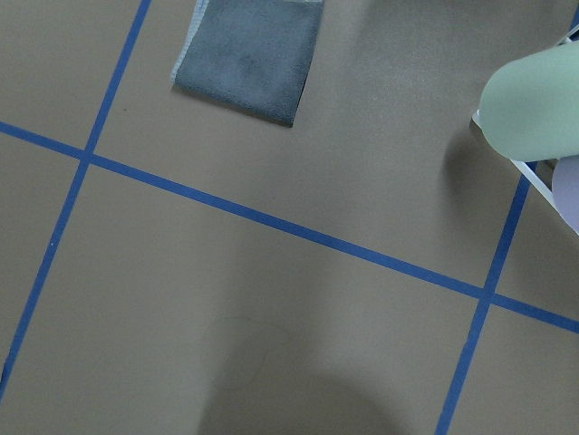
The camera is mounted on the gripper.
1. Give me the depth of the spot at pixel 27,202. Give it in centimetres.
41.8 cm
2. Say the depth of the spot at pixel 72,188. Give it in centimetres.
41.4 cm
3. Determine whether the spot at pixel 421,66 is positioned at a distance of less than 21 cm from the camera.
No
4. Tell me the distance between the camera and the spot at pixel 74,344. Give it in centimetres.
40.4 cm
5. Give the 3D distance separating the spot at pixel 74,344 and the spot at pixel 421,66. Give it in centimetres.
42.1 cm
